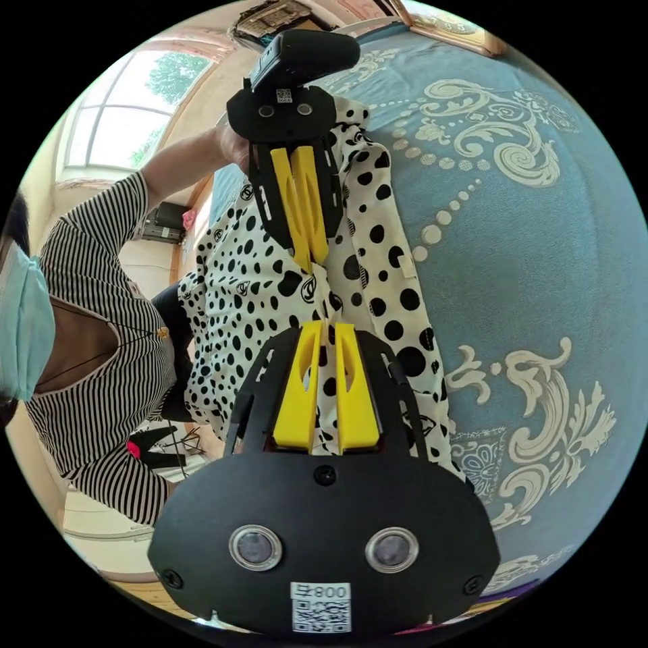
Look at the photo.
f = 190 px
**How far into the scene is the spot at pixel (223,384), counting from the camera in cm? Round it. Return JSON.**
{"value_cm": 42}

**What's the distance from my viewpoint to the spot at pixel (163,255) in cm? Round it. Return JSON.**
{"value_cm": 284}

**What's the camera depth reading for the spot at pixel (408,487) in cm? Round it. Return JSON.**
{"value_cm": 4}

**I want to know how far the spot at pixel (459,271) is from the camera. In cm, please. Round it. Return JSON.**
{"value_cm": 15}

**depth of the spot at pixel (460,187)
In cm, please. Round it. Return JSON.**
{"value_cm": 14}

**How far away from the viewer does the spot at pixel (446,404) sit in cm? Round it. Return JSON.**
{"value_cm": 16}

